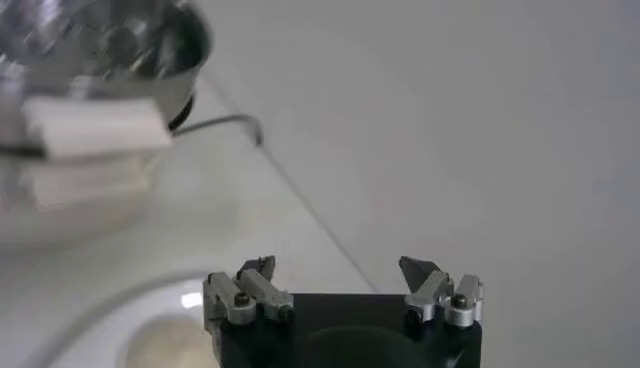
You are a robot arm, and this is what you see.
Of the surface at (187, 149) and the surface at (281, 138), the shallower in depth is the surface at (187, 149).
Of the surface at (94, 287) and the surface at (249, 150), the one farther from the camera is the surface at (249, 150).
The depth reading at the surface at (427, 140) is 45 centimeters.
